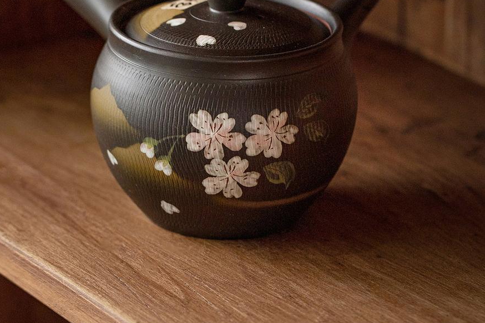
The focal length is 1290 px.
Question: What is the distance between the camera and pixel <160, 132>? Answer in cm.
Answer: 48.8cm

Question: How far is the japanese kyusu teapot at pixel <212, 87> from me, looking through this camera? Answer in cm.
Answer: 48.2cm

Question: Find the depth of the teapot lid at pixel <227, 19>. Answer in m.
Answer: 0.503m

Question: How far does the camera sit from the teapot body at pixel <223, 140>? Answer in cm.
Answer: 48.2cm

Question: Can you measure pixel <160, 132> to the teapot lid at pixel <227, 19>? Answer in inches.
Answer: 2.1in

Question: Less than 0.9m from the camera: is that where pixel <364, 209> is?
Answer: yep

